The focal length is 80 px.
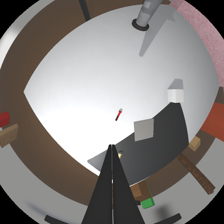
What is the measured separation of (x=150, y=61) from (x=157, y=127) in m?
0.309

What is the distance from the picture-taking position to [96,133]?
0.350 meters

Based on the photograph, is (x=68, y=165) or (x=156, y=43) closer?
(x=156, y=43)

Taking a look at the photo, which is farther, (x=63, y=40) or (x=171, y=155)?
(x=171, y=155)

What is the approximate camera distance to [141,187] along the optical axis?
1.186m

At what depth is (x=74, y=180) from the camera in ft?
5.079

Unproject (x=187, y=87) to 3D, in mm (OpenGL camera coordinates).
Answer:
(419, 137, -315)

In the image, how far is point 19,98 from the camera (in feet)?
3.446

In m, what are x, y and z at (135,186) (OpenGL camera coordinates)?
(0.491, -1.584, -1.222)

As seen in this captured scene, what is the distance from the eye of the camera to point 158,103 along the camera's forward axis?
330 millimetres

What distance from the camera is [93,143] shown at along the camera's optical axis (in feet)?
1.185

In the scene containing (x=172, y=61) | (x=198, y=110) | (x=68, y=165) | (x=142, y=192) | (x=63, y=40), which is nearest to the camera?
(x=63, y=40)

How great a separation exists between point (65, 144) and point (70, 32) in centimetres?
58.4

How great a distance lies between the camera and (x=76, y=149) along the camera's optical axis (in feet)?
1.206

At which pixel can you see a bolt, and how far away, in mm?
(118,115), 325 mm

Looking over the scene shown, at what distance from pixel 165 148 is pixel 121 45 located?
581 mm

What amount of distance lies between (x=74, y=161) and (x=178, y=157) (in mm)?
2432

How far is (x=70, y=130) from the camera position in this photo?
345mm

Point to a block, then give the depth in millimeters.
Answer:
(175, 95), 267 millimeters

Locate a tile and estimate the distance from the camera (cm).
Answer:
(143, 129), 35.0 cm
